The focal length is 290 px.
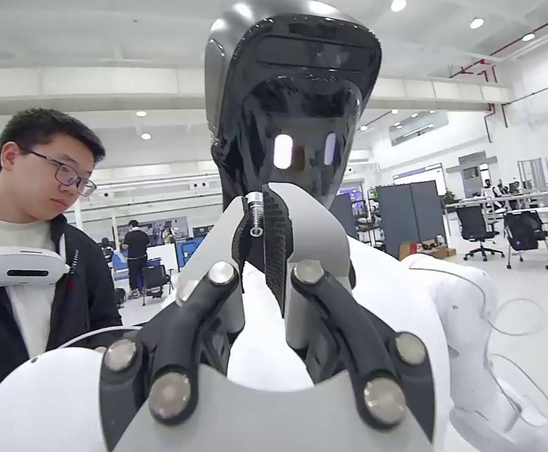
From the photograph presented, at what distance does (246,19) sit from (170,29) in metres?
4.523

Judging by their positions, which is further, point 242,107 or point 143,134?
point 143,134

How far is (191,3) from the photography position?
3.368 m

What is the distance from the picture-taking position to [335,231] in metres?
0.101

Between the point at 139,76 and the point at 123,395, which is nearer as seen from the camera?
the point at 123,395

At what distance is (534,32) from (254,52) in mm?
7031

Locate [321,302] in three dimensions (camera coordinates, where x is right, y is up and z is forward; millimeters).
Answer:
(13, -22, 81)

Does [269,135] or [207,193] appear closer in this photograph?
[269,135]

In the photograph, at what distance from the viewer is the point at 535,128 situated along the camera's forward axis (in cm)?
477.7

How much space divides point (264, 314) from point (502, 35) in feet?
22.293

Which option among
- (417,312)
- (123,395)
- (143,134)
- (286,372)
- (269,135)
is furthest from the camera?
(143,134)

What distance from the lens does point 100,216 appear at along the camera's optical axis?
232.00 inches

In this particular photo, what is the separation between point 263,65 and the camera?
216 mm

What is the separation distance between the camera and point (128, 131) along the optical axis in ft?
18.612

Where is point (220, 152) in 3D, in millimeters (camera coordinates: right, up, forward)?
(-56, 72, 280)

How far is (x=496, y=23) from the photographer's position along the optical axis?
13.416 ft

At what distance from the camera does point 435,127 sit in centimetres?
577.8

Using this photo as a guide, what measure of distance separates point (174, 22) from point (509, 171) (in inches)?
249.57

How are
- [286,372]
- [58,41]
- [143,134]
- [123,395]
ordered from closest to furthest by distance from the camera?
[123,395] < [286,372] < [58,41] < [143,134]

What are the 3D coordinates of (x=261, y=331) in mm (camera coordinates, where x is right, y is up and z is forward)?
(-12, -91, 251)

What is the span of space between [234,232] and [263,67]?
16.8cm

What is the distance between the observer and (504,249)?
11.087ft

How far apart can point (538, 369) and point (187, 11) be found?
5074 mm
